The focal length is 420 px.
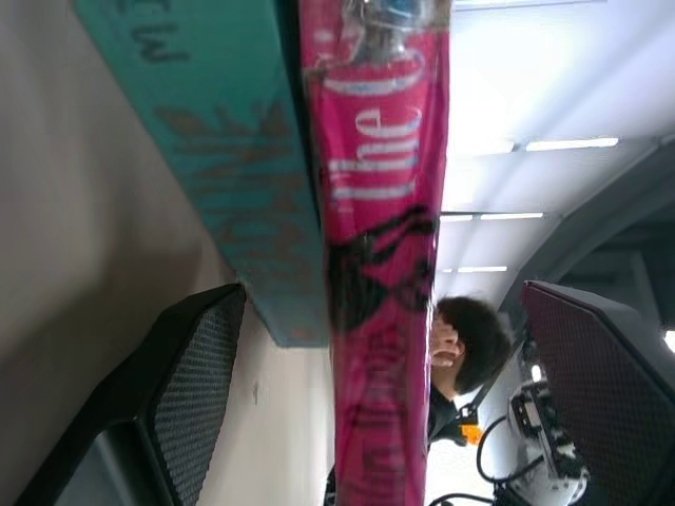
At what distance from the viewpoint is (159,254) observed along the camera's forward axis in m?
0.09

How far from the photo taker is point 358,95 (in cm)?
6.4

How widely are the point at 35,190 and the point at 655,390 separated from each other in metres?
0.10

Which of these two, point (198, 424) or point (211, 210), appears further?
point (211, 210)

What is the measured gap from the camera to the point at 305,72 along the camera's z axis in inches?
2.56

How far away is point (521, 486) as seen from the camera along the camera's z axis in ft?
1.21

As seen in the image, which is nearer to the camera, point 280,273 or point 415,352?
point 415,352

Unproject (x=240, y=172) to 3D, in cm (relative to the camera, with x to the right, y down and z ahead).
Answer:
(-2.0, -1.7, 8.8)

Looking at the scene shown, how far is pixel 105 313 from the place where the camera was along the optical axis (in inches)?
2.97

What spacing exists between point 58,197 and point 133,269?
0.02 metres

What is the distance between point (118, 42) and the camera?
0.07 metres

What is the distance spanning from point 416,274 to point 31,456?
6.4cm

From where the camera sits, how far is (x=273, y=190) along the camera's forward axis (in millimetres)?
91

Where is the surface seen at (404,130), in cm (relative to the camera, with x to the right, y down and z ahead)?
(1.0, -1.9, 6.4)

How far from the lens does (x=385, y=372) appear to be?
73mm

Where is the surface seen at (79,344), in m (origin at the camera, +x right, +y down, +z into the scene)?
(-0.043, 0.015, 0.069)

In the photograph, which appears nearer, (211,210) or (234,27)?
(234,27)

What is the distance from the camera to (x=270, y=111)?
7.3 centimetres

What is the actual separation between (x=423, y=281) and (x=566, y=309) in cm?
3.2
